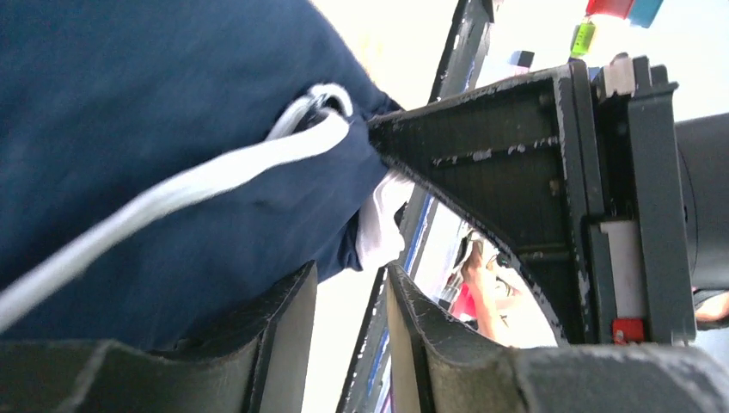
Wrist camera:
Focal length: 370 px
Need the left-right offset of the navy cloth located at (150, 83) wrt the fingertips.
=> Approximately 3.3 cm to the left.
